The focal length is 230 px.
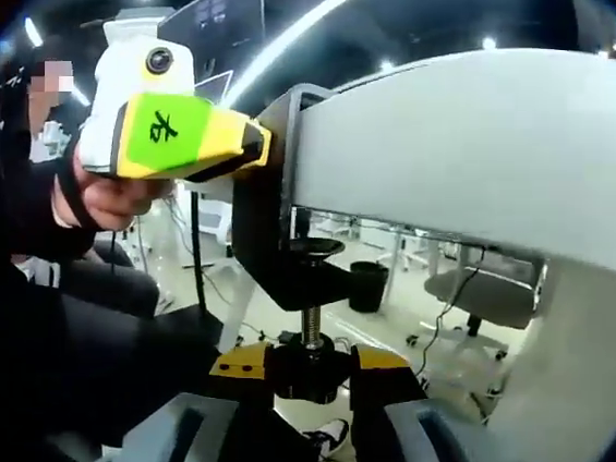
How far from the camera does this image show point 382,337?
41.60 inches

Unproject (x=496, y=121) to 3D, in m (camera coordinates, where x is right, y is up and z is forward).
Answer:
(0.021, 0.012, 0.017)

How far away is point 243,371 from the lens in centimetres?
7.3

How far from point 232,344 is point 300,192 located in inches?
33.60

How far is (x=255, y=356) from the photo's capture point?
8.3cm

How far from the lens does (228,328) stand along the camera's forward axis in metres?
0.720

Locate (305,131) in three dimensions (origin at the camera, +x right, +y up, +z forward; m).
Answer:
(-0.001, 0.021, 0.046)

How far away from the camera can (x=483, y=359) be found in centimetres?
74.6

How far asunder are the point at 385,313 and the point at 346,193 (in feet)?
4.710

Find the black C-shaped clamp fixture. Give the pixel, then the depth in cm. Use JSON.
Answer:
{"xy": [279, 257], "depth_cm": 5.3}

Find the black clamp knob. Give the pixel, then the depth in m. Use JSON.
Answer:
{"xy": [306, 366], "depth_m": 0.082}

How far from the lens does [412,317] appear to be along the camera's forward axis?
4.040 ft

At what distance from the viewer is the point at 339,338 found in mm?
1041

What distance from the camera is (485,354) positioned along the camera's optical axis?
0.769 metres

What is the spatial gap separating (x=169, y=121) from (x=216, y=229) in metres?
1.440

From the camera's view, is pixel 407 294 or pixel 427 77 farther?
pixel 407 294

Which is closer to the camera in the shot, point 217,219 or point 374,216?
point 374,216

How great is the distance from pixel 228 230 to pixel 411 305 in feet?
4.253

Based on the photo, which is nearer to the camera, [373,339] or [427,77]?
[427,77]
